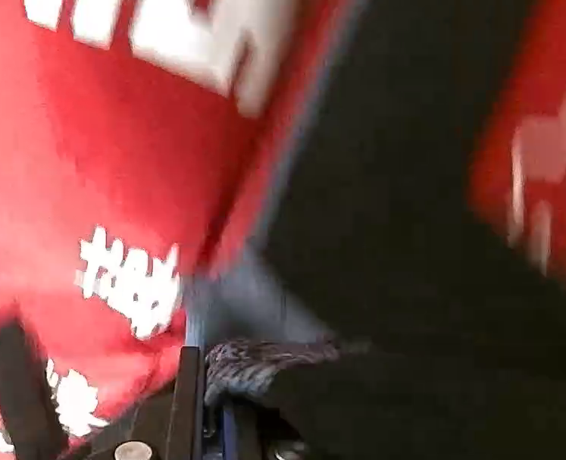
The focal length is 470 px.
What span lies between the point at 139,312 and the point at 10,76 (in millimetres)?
335

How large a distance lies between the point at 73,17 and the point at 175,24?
90mm

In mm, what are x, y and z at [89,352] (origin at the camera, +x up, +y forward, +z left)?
(-182, 628, 282)

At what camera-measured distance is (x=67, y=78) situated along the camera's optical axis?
0.365m

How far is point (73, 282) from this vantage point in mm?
545

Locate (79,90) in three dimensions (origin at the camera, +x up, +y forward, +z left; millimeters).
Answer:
(127, 374, 178)

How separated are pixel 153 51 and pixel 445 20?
0.757ft

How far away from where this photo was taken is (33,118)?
0.394 meters

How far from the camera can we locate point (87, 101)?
38.1cm

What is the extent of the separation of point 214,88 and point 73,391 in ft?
1.846

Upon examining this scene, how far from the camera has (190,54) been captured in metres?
0.344

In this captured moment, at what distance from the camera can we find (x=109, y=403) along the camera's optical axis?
670mm

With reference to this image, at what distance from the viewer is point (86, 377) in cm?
65.9

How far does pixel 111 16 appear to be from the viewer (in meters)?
0.327

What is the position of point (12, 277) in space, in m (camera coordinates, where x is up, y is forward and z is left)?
(-0.064, 0.545, 0.358)

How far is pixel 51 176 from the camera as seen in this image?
0.440 meters
